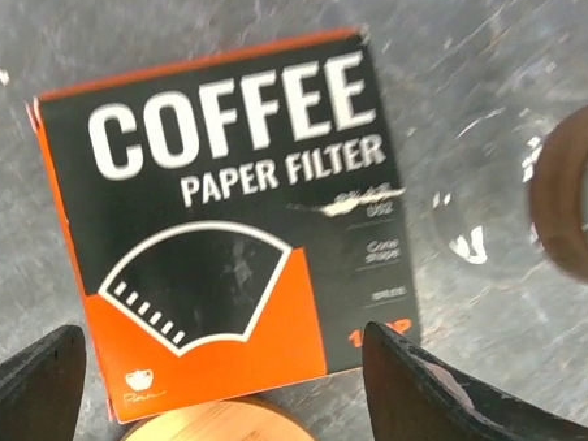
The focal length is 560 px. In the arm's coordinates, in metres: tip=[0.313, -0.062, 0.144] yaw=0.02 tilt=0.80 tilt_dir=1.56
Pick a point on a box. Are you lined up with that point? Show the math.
Box: pixel (221, 159)
Spot straight below the gripper: (217, 297)
Error right in the image: about 0.002 m
Error up in the image: about 0.054 m
Image right, in the arm's axes = (cos(yaw), sin(yaw)) = (cos(0.02), sin(0.02)) = (1.000, 0.020)
Image up, in the arm's axes = (-sin(yaw), cos(yaw)) = (-0.020, 1.000)
Move = error right * image right + error up * image up = 0.002 * (1.000, 0.020) + 0.054 * (-0.020, 1.000) = (0.001, 0.054) m
Goal = tip + move = (0.313, -0.062) + (0.001, 0.054) = (0.314, -0.008) m
Distance to move = sqrt(0.001^2 + 0.054^2) = 0.054 m
Lined up (within 0.02 m)? 0.054 >= 0.02, so no
